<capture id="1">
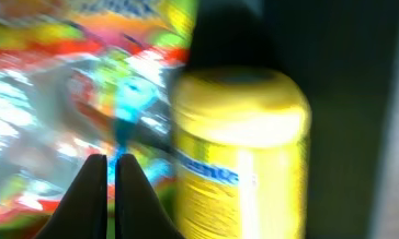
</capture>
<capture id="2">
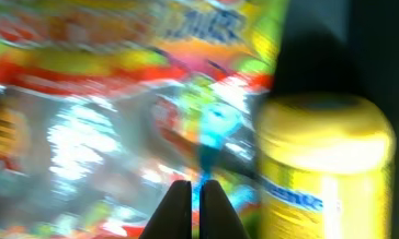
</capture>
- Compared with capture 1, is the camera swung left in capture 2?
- Yes.
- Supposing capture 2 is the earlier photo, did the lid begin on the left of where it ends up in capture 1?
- No.
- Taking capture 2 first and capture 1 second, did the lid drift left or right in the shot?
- Left.
